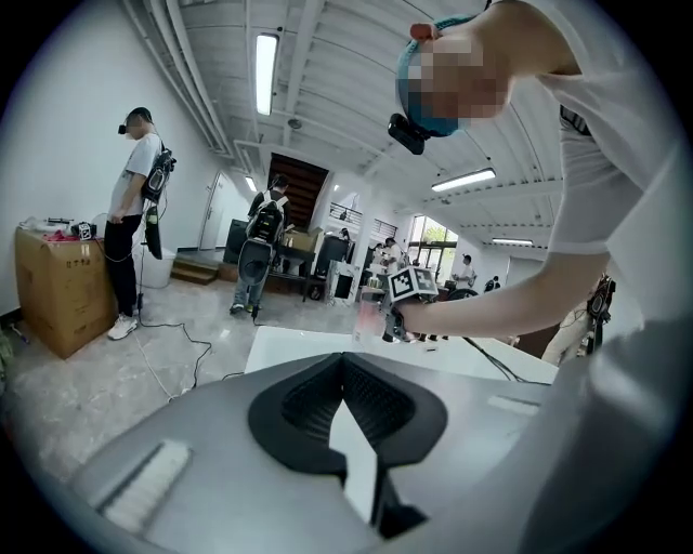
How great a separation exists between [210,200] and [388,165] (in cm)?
429.0

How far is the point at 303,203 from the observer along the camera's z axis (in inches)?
167.74

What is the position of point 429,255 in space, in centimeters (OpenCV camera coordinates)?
(281.9, -62.8, 498.1)

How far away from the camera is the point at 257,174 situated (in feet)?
12.820

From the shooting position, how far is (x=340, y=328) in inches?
83.45

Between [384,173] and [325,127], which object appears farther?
[384,173]

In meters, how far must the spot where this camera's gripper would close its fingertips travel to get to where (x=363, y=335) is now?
0.365

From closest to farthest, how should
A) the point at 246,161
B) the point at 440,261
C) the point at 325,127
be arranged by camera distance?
the point at 325,127
the point at 246,161
the point at 440,261

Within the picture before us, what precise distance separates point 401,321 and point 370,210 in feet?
11.529

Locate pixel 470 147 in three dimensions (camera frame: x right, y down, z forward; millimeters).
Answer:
(1888, -1898, 1686)

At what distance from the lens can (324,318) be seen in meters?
2.319

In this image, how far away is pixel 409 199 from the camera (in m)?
3.787

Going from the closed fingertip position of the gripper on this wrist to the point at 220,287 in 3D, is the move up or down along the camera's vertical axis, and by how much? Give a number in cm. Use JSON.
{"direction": "down", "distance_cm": 15.1}

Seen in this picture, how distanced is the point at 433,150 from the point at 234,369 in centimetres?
369.4

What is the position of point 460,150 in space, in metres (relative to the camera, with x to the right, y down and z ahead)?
(1.814, -1.924, 1.837)

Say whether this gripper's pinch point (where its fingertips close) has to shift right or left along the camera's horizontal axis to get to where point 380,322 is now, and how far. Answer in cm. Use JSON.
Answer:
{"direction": "right", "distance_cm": 9.4}

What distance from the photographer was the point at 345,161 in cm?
303.3

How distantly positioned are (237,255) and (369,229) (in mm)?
2827

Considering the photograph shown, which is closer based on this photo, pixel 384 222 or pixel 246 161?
pixel 246 161

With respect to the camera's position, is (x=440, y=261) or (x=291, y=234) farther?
(x=440, y=261)

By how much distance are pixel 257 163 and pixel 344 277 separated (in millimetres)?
3730

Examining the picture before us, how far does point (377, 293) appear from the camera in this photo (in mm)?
428

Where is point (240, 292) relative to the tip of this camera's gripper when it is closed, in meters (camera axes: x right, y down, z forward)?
(-1.259, 0.164, 1.694)

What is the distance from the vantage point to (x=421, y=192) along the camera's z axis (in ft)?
11.617

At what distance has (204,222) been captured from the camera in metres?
3.267

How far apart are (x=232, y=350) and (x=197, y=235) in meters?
3.705

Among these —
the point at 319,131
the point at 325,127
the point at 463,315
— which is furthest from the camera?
the point at 319,131
